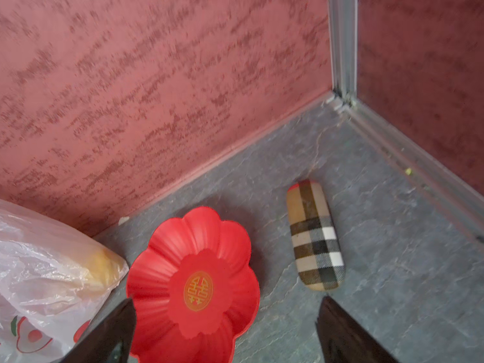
What's the lateral misalignment of the plaid case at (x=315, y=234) relative to the jaws in cm?
Answer: 12.9 cm to the right
Quick one: fingertip distance to the empty red flower-shaped plate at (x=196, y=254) in cm?
Answer: 34.7 cm
How far must the end effector move forward until its tips are level with the plaid case in cm?
Answer: 18.9 cm
